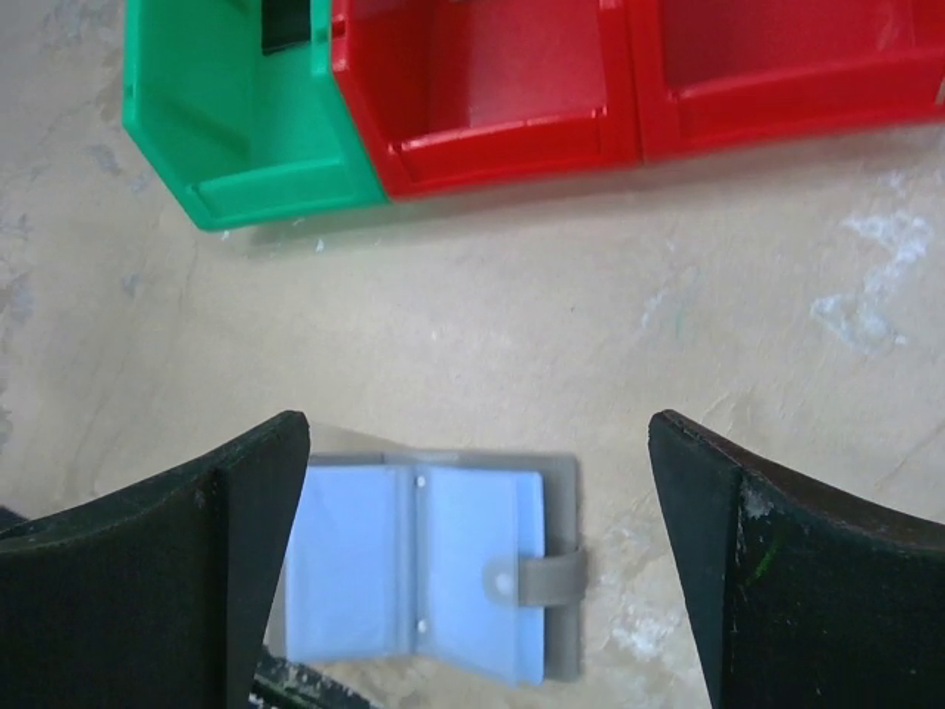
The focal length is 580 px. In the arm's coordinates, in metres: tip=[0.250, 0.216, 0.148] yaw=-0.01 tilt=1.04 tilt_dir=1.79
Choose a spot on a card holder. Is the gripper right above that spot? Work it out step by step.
Card holder: at (427, 570)
Where the gripper would land: (586, 423)
Offset right in the image ≈ -0.079 m
Offset up in the image ≈ -0.072 m
Image right, in the arm's axes = (cos(yaw), sin(yaw)) = (cos(-0.01), sin(-0.01)) = (1.000, -0.010)
Image up, in the arm's axes = (-sin(yaw), cos(yaw)) = (0.010, 1.000)
Move = offset right * image right + offset up * image up = -0.079 * (1.000, -0.010) + (-0.072) * (0.010, 1.000) = (-0.080, -0.071) m
Target = tip + move = (0.250, 0.216) + (-0.080, -0.071) = (0.170, 0.145) m
Length of the move = sqrt((-0.080)^2 + (-0.071)^2) = 0.107 m
Lined up (within 0.02 m)? 0.107 >= 0.02, so no
